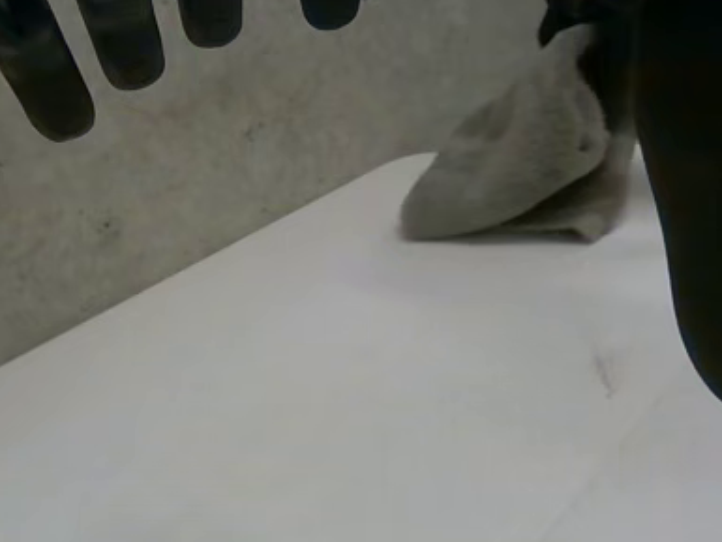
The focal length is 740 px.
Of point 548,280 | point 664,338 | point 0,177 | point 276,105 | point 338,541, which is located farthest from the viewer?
point 276,105

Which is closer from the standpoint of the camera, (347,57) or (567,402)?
(567,402)

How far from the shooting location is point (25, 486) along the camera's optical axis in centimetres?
45.0

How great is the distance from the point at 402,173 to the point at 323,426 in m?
0.55

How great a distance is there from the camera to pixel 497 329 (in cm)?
48.6

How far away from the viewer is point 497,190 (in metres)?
0.64

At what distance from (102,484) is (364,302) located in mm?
241

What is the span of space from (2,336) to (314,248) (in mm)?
304

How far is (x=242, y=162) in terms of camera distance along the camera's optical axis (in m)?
0.84

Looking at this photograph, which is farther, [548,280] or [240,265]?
[240,265]

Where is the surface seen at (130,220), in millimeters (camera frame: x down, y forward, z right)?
(-51, 750, -235)

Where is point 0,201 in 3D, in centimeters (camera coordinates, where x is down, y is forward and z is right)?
(-6.2, 65.9, -32.5)

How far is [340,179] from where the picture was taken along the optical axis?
947 millimetres

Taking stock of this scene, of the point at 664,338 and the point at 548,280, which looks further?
the point at 548,280

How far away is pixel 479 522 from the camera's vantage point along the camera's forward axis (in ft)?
1.07

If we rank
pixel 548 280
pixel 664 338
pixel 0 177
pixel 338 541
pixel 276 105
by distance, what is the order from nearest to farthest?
pixel 338 541 < pixel 664 338 < pixel 548 280 < pixel 0 177 < pixel 276 105

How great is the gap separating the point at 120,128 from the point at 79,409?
31.6 centimetres

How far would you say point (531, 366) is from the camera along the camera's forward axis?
43.5cm

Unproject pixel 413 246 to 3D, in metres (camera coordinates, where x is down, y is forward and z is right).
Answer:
(-0.022, 0.667, 0.047)

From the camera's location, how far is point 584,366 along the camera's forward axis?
42.2 centimetres

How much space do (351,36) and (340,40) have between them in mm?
20

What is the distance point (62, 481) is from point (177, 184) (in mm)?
403

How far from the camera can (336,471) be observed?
38.7 cm
